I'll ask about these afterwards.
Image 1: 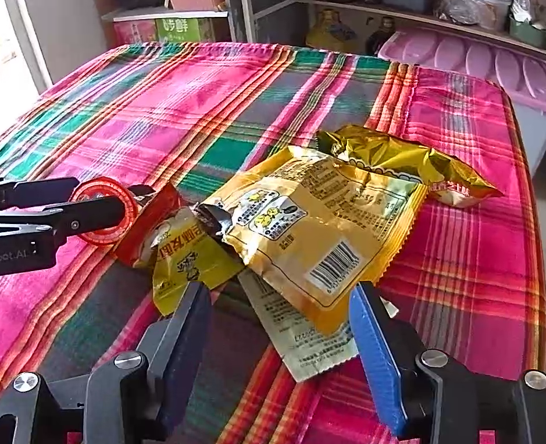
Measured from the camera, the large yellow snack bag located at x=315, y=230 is 17.4 centimetres away.
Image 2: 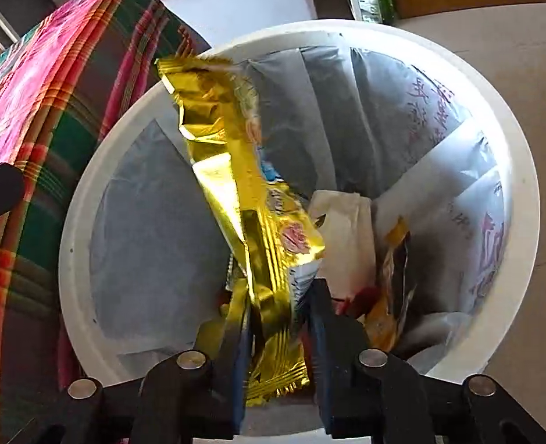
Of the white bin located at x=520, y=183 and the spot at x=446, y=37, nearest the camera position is the white bin located at x=520, y=183.
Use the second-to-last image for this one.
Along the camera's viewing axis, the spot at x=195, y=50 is 44.0 centimetres out.
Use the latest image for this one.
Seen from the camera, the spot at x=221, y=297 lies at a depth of 26.4 centimetres.
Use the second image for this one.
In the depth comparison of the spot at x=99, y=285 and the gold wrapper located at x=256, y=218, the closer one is the gold wrapper located at x=256, y=218.
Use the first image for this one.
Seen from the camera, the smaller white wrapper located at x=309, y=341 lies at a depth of 16.1 centimetres.
